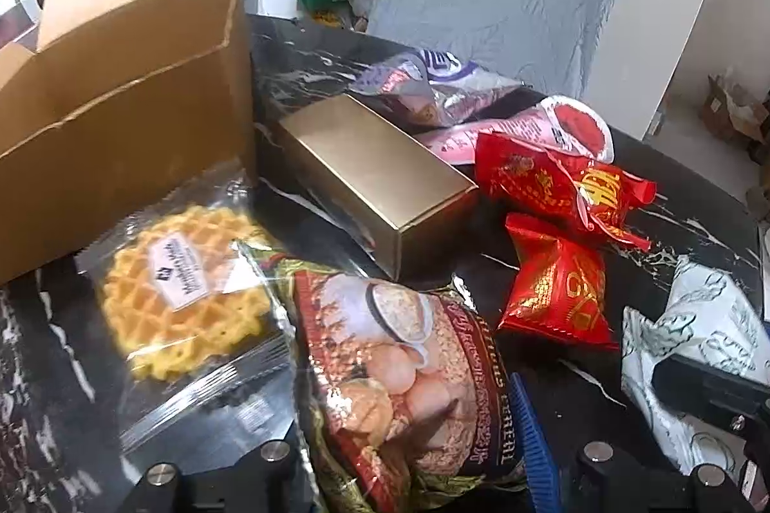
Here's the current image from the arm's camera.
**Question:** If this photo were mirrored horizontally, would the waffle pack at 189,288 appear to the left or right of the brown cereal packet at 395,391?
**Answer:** Right.

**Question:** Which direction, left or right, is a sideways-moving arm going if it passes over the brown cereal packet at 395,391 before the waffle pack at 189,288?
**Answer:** Left.

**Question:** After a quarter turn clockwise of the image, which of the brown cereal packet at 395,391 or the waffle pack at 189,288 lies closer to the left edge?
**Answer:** The brown cereal packet.

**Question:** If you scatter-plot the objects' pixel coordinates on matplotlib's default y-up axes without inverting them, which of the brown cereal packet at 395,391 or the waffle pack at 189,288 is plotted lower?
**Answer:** The waffle pack.

